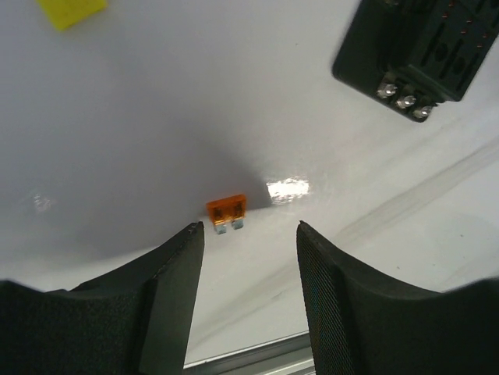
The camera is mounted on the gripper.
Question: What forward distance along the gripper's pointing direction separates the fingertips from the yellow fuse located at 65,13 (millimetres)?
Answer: 24 mm

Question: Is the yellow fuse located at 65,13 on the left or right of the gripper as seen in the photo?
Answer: Left

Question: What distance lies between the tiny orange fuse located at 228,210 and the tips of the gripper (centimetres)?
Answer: 0.9 cm

